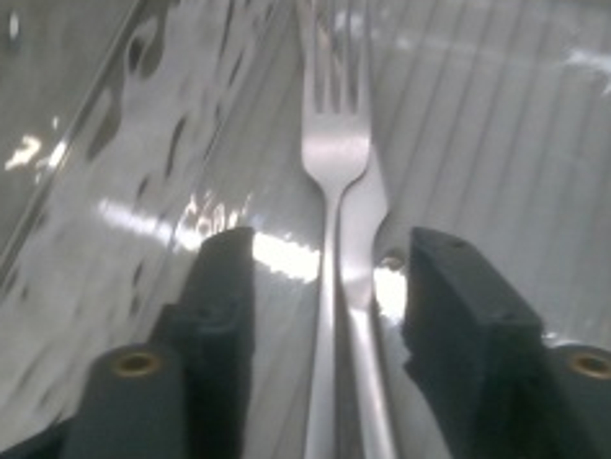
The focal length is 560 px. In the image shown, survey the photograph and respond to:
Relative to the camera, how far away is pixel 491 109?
0.203 meters

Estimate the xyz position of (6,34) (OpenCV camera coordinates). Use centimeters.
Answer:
(-8.8, -5.7, 16.0)

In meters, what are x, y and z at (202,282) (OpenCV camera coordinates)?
(-0.016, 0.008, 0.086)

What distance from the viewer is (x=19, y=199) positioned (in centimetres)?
19.1

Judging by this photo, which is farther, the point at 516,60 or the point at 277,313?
the point at 516,60

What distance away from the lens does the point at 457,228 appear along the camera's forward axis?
19.1 centimetres

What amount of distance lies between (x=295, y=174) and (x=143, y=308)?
0.231 ft

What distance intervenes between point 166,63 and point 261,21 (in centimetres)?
7.0

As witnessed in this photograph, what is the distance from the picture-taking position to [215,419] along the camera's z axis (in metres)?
0.076

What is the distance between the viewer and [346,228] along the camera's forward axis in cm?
19.0

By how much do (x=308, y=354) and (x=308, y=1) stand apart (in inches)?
5.41

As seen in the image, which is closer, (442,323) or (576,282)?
(442,323)

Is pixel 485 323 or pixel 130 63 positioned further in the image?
pixel 130 63

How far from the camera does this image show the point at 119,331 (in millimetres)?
177

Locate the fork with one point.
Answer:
[333, 150]

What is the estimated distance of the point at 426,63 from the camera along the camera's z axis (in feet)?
0.692

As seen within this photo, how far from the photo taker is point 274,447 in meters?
0.173
